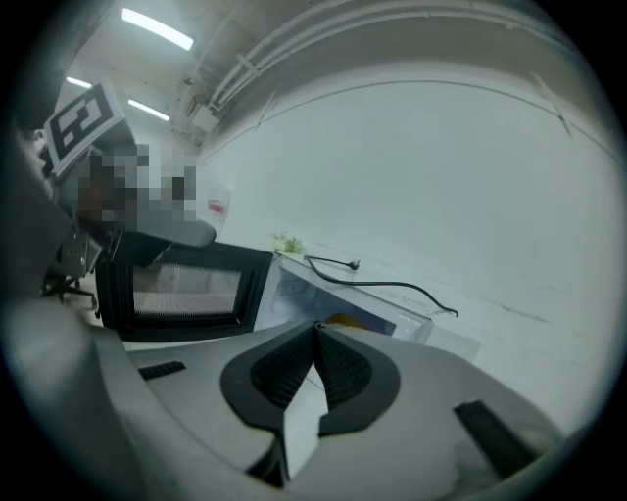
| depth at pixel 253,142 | 135.0 centimetres |
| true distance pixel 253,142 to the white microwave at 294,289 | 165.9 centimetres |
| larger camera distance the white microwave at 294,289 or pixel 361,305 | The white microwave at 294,289 |
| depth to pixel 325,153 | 77.3 centimetres |
